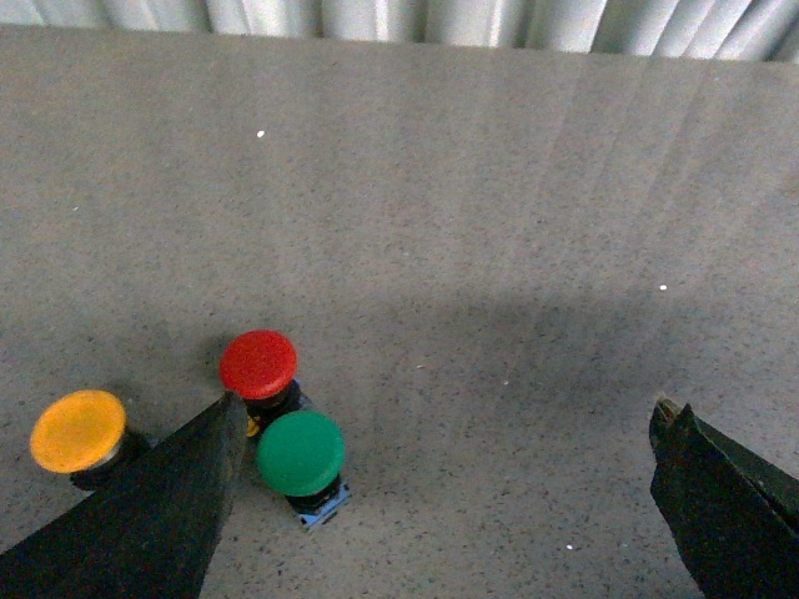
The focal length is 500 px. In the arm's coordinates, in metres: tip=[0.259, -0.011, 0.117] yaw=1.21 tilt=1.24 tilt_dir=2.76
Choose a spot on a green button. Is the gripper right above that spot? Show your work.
Green button: at (299, 453)
Where the gripper would land: (390, 597)
Error right in the picture ≈ -0.043 m
Error up in the picture ≈ 0.041 m
Picture right, in the arm's axes = (cos(yaw), sin(yaw)) = (cos(1.21), sin(1.21)) = (0.353, 0.936)
Picture up, in the arm's axes = (-sin(yaw), cos(yaw)) = (-0.936, 0.353)
Move = error right × picture right + error up × picture up = -0.043 × (0.353, 0.936) + 0.041 × (-0.936, 0.353) = (-0.054, -0.026) m
Target = tip + move = (0.259, -0.011) + (-0.054, -0.026) = (0.205, -0.037) m
Length of the move = √((-0.054)² + (-0.026)²) = 0.060 m
Lined up (within 0.02 m)? 0.060 ≥ 0.02, so no
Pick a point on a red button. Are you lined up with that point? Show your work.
Red button: at (260, 363)
Where the gripper would land: (390, 597)
Error right in the picture ≈ -0.069 m
Error up in the picture ≈ 0.086 m
Picture right, in the arm's axes = (cos(yaw), sin(yaw)) = (cos(1.21), sin(1.21)) = (0.353, 0.936)
Picture up, in the arm's axes = (-sin(yaw), cos(yaw)) = (-0.936, 0.353)
Move = error right × picture right + error up × picture up = -0.069 × (0.353, 0.936) + 0.086 × (-0.936, 0.353) = (-0.105, -0.034) m
Target = tip + move = (0.259, -0.011) + (-0.105, -0.034) = (0.154, -0.045) m
Length of the move = √((-0.105)² + (-0.034)²) = 0.110 m
Lined up (within 0.02 m)? 0.110 ≥ 0.02, so no
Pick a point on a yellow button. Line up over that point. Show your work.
Yellow button: at (78, 432)
Where the gripper would land: (390, 597)
Error right in the picture ≈ -0.138 m
Error up in the picture ≈ 0.045 m
Picture right, in the arm's axes = (cos(yaw), sin(yaw)) = (cos(1.21), sin(1.21)) = (0.353, 0.936)
Picture up, in the arm's axes = (-sin(yaw), cos(yaw)) = (-0.936, 0.353)
Move = error right × picture right + error up × picture up = -0.138 × (0.353, 0.936) + 0.045 × (-0.936, 0.353) = (-0.091, -0.113) m
Target = tip + move = (0.259, -0.011) + (-0.091, -0.113) = (0.168, -0.124) m
Length of the move = √((-0.091)² + (-0.113)²) = 0.145 m
Lined up already (within 0.02 m)? 0.145 ≥ 0.02, so no
